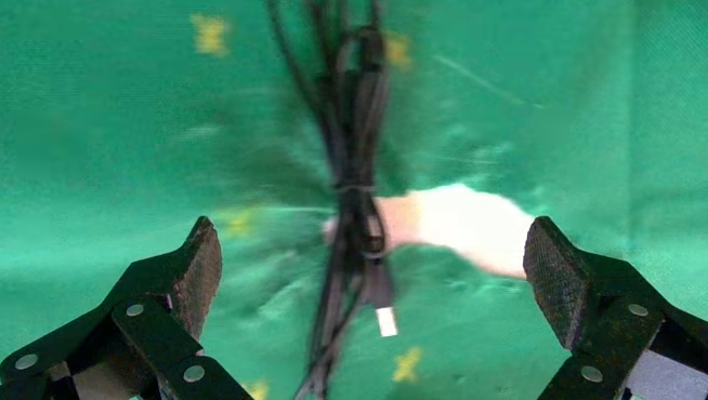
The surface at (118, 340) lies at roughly 3.8 inches from the camera.
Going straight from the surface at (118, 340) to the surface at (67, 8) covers 5.2 inches.
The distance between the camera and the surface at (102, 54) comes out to 6.6 inches.
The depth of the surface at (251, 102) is 6.9 inches.
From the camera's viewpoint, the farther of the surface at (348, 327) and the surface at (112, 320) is the surface at (348, 327).
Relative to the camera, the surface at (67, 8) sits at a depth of 6.5 inches.
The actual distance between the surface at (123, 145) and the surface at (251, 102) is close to 2.0 inches.
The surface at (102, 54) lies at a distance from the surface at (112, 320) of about 4.4 inches.
